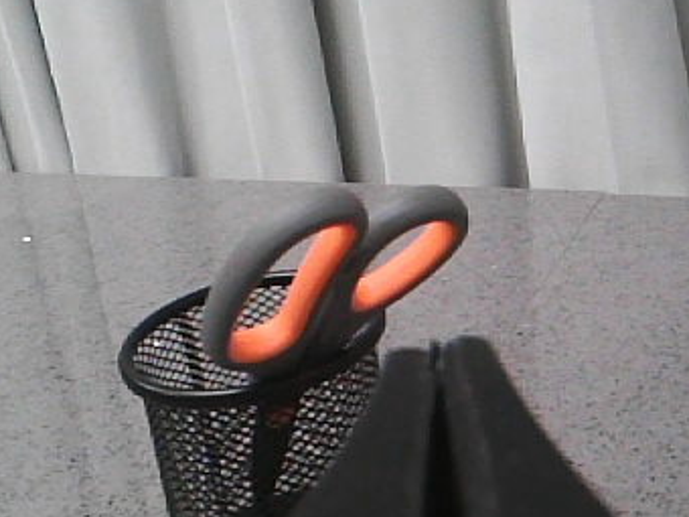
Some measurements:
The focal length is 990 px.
What's nearer the camera in this picture, the point at [294, 311] or the point at [582, 451]?
the point at [294, 311]

What's the camera depth reading for the point at [343, 96] in m?
0.786 m

Estimate how far from the lens the point at [525, 438] is. (Unit: m)
0.090 m

